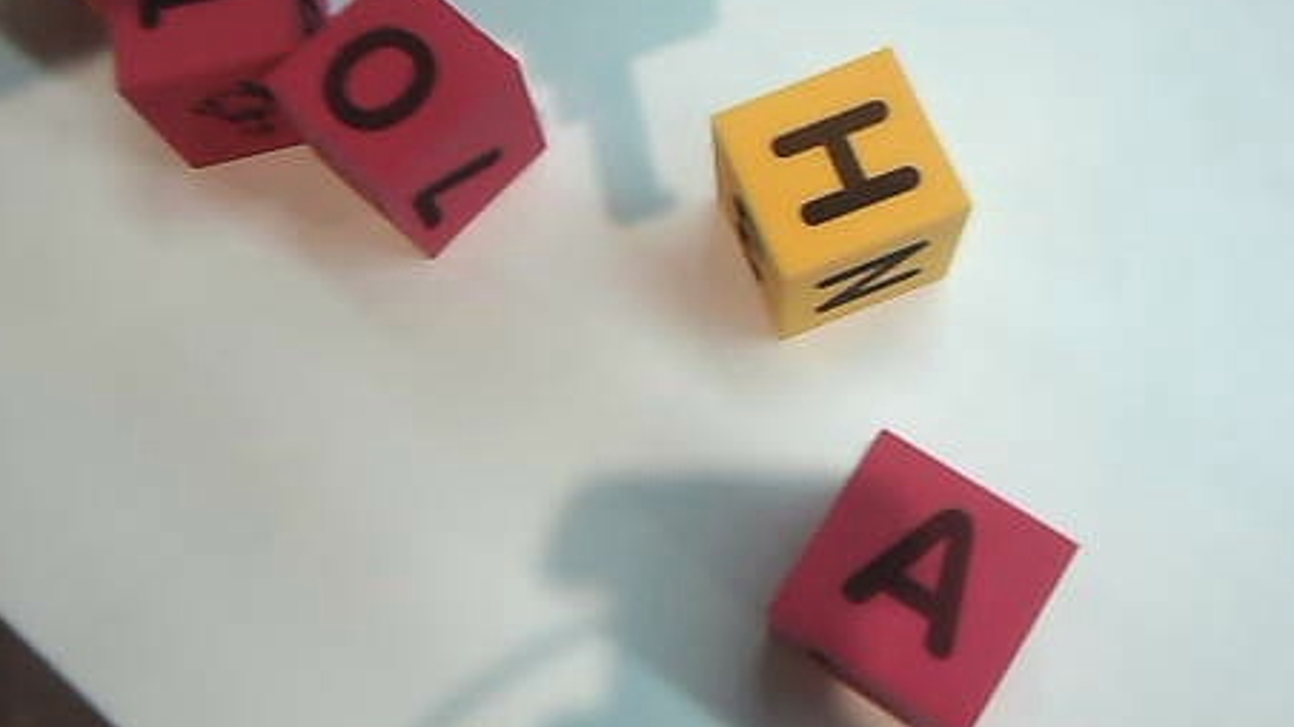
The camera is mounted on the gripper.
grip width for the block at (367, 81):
7 cm.
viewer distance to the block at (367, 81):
35 cm.
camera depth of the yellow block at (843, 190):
32 cm.
